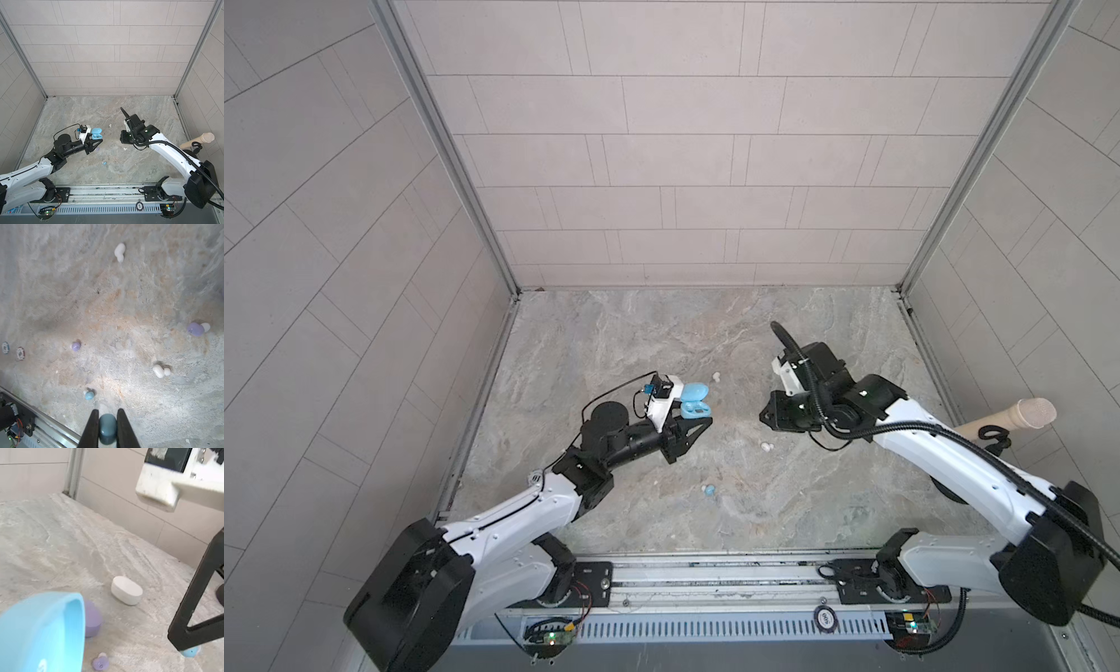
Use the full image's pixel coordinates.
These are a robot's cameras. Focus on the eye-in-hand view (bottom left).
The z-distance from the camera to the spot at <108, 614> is 451 mm.
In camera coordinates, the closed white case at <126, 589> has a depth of 480 mm.
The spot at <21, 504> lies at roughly 702 mm from the camera.
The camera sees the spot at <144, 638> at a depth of 425 mm.
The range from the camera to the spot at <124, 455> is 783 mm.
